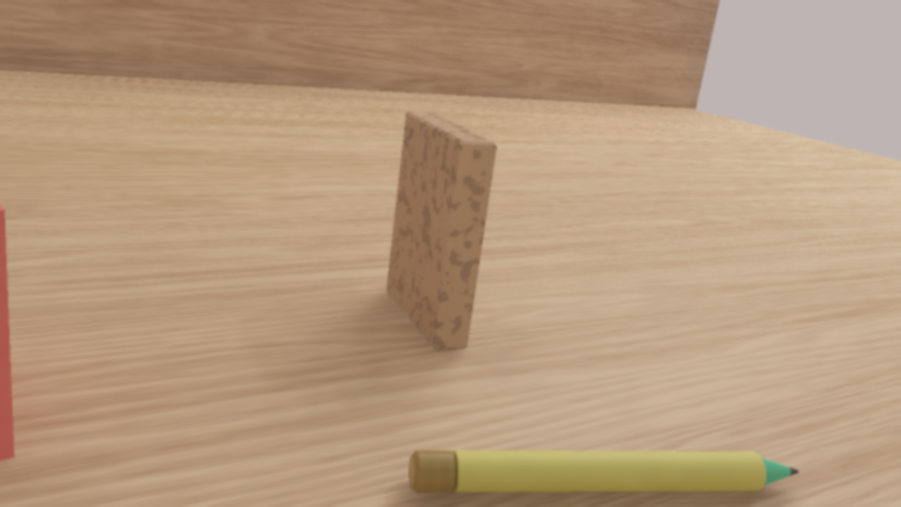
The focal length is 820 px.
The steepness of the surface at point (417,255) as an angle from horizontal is 90°.
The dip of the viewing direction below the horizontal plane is 18°.
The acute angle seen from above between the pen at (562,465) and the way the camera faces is 76°.
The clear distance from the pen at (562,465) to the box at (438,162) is 6.6 cm.
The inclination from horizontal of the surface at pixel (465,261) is 90°.
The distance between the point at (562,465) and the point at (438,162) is 10.2 cm.
